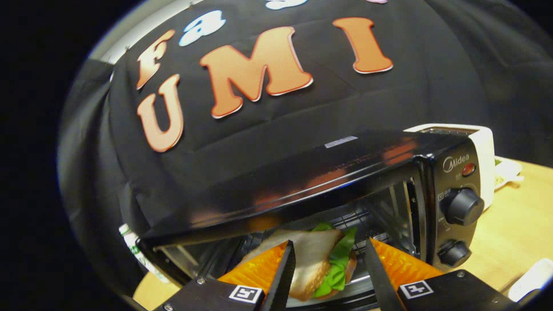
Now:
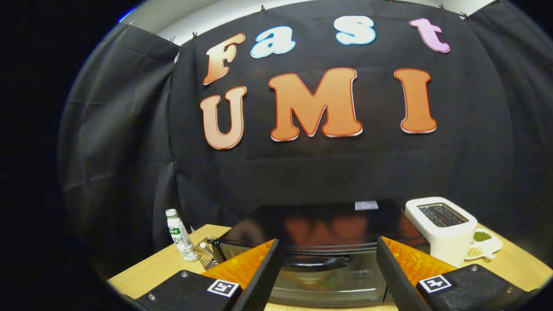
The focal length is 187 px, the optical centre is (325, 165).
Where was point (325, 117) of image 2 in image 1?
[268, 76]
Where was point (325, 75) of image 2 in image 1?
[259, 38]
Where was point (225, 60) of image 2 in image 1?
[155, 58]
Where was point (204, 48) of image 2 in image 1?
[136, 55]
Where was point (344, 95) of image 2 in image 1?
[283, 50]
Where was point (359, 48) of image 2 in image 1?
[292, 9]
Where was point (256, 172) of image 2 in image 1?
[208, 162]
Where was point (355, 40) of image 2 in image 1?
[287, 4]
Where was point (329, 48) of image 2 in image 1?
[260, 15]
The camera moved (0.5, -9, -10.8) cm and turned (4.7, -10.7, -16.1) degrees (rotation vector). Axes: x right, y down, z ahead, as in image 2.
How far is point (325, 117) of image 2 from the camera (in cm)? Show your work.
Match in image 1: (268, 76)
Lens distortion: too large to triangulate
Depth by eye ≈ 62.8 cm
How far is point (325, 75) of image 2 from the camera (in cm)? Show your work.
Match in image 1: (259, 38)
Lens distortion: too large to triangulate
Depth by eye ≈ 60.9 cm
